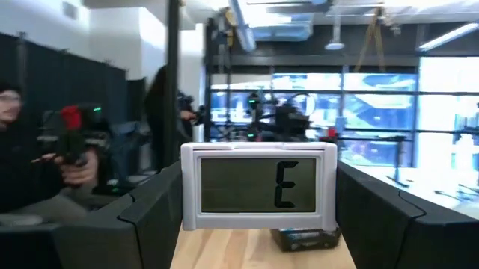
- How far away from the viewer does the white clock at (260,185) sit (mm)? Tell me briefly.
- Along the camera's viewing axis, the white clock at (260,185) is 94 mm out.
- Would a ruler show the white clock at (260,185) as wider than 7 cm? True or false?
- false
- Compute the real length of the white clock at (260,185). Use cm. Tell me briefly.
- At its longest, the white clock at (260,185) measures roughly 6.0 cm.
